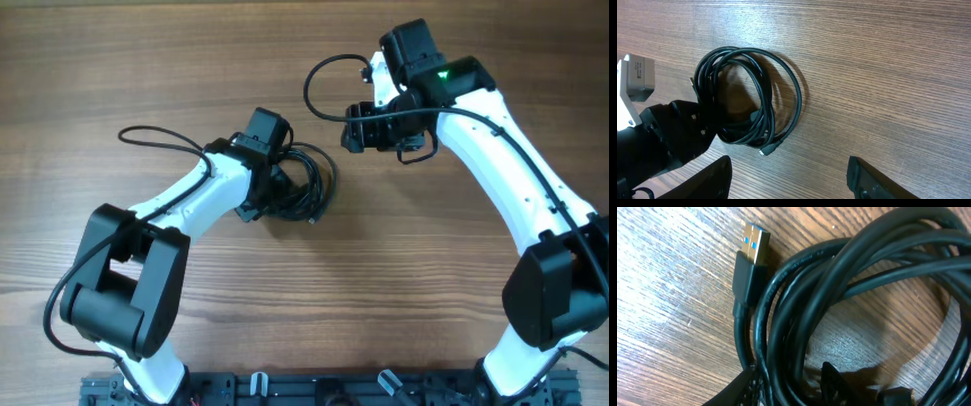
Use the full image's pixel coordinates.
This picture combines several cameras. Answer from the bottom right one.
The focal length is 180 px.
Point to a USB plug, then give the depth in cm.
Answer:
(754, 241), 6.8 cm

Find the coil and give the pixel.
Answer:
(849,268)

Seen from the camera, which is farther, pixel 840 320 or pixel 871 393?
pixel 871 393

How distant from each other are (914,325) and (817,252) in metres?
0.084

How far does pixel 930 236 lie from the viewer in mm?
65

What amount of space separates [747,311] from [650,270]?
0.148 feet

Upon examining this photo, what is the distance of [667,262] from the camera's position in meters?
0.077

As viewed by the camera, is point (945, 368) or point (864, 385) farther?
point (864, 385)

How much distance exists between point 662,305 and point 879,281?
0.317 ft

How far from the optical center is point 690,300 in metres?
0.084

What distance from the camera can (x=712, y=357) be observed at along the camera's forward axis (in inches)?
3.81

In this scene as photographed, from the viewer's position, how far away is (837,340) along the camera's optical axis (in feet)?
0.348

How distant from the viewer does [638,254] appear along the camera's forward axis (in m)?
0.074

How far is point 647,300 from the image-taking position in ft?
0.266

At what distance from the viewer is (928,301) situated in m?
0.106

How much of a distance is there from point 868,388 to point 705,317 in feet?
0.379

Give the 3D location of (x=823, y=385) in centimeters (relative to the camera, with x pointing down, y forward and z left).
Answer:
(4.0, 9.1, -1.4)

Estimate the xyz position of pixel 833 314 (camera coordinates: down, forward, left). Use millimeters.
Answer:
(4, 99, -22)
